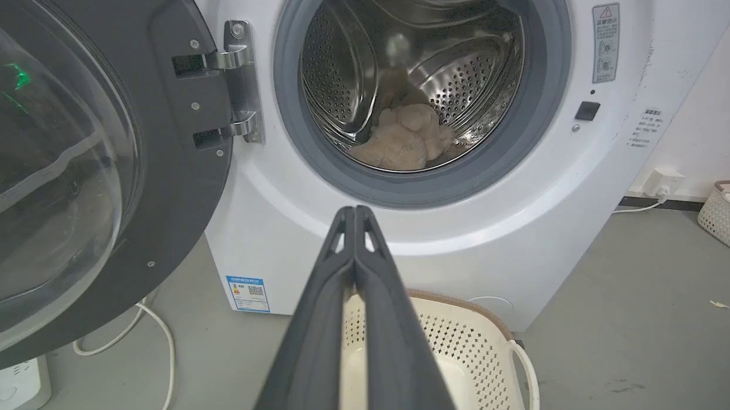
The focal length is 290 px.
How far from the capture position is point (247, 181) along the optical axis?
1.292 feet

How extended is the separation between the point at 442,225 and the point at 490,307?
21.7 cm

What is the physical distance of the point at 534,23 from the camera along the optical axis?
29.8 cm

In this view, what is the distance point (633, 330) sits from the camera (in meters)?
0.641

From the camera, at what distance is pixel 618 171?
360 millimetres

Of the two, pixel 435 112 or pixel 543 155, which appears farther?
pixel 435 112

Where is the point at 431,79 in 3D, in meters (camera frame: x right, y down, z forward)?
(0.156, -0.302, 0.680)

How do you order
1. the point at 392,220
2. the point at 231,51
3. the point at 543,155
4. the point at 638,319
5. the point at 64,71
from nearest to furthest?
the point at 64,71, the point at 231,51, the point at 543,155, the point at 392,220, the point at 638,319

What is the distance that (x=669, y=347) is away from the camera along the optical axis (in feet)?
1.999

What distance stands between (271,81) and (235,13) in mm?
76

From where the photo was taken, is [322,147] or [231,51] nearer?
[231,51]

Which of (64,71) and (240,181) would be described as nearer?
(64,71)

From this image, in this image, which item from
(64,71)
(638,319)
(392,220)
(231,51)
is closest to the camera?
(64,71)

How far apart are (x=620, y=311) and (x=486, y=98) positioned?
2.001ft

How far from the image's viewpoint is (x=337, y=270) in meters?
0.078

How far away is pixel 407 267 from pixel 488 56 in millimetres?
523

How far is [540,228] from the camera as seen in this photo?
42.1 centimetres

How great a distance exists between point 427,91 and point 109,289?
0.693 m

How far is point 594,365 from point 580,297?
0.177m

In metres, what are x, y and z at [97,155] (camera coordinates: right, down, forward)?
(-0.189, -0.035, 0.194)

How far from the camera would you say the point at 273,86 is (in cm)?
33.8

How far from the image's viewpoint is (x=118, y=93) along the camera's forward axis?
0.233 meters

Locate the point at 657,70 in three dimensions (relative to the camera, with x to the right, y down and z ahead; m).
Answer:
(0.311, -0.143, 0.289)
